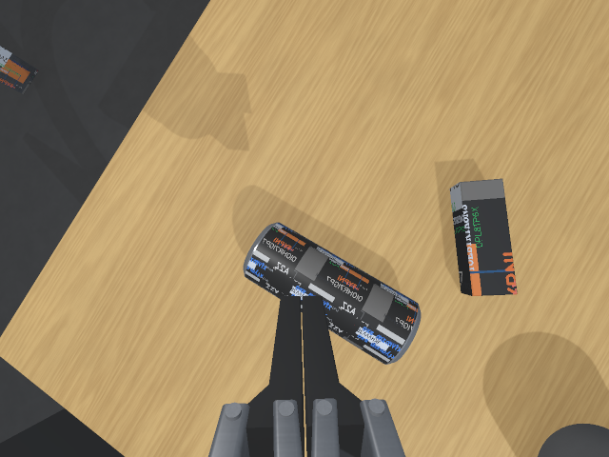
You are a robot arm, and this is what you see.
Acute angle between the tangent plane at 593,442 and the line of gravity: 4°
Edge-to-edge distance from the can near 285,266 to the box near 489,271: 4.2 cm
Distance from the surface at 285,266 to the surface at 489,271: 15.6 cm
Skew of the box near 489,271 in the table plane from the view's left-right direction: 87°
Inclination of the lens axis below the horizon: 81°
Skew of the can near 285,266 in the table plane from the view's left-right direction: 30°
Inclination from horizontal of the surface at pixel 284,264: 3°
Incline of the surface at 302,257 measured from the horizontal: 28°
